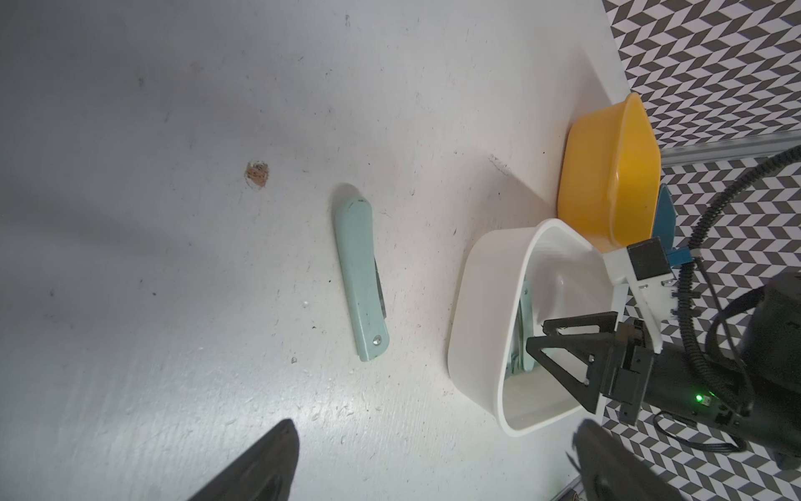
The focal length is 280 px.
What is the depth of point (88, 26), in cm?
10.2
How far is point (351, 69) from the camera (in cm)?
17.0
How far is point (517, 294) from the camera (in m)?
0.209
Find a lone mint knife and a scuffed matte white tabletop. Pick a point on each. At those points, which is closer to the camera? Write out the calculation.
Lone mint knife: at (362, 277), depth ~ 18.0 cm
Scuffed matte white tabletop: at (173, 130), depth ~ 11.9 cm
Comparison: 11.9 < 18.0
Answer: scuffed matte white tabletop
